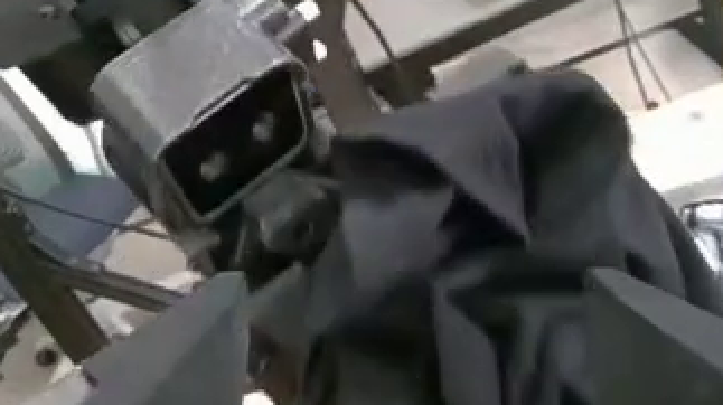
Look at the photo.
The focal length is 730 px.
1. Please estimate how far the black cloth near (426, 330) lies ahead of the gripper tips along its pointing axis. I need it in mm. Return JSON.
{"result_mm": 71}
